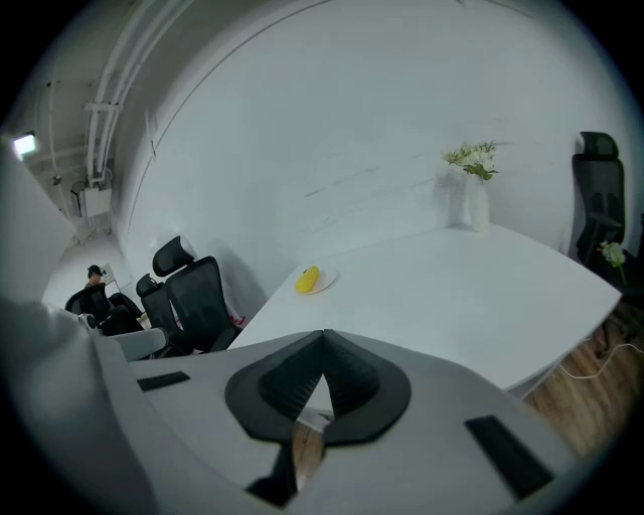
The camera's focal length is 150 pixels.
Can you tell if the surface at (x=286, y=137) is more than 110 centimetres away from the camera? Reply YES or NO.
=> NO
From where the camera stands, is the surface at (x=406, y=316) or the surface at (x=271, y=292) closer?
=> the surface at (x=406, y=316)
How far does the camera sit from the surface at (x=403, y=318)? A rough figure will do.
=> about 27 centimetres
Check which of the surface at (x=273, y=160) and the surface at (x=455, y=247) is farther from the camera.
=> the surface at (x=273, y=160)
